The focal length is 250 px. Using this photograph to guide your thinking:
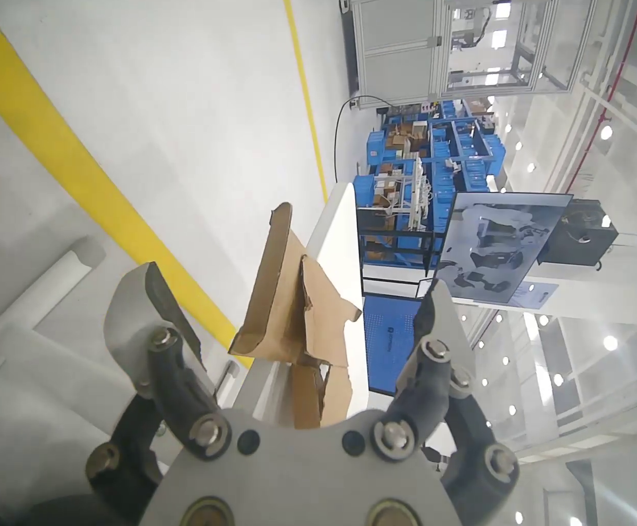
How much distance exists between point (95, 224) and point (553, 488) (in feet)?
23.970

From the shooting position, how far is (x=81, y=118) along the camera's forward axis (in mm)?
473

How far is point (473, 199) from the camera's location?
78.39 inches

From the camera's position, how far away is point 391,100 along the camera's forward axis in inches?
98.40

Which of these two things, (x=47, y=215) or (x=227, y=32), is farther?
(x=227, y=32)

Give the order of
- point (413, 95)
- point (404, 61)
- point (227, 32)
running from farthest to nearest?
1. point (413, 95)
2. point (404, 61)
3. point (227, 32)

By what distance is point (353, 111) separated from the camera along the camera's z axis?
2787 millimetres

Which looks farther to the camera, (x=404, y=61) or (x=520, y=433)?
(x=520, y=433)

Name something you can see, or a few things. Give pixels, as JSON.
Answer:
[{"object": "carton", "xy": [281, 302]}]

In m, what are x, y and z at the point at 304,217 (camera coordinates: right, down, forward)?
(-0.099, -0.315, 1.726)

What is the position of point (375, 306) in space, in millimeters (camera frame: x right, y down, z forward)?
(934, 712, 4096)

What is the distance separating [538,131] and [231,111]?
690.9 centimetres

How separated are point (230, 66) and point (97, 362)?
41.95 inches

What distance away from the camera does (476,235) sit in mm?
2211

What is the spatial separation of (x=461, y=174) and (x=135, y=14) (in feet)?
13.028

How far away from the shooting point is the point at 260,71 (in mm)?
1067

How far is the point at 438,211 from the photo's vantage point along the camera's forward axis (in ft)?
10.197

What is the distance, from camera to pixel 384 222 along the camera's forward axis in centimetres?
258.8
